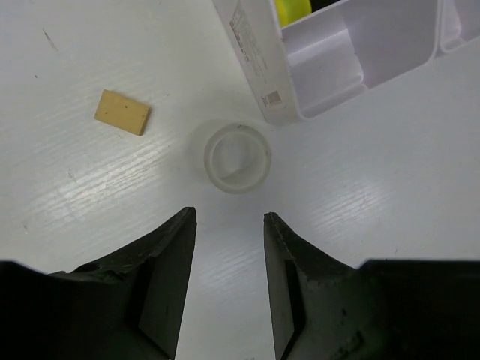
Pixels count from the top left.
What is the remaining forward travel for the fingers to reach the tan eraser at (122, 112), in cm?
Roughly 8.5 cm.
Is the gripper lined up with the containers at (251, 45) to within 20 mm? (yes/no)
No.
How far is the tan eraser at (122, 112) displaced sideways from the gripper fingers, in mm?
From here, 76 mm left.
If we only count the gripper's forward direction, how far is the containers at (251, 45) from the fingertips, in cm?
Something like 9.7 cm.
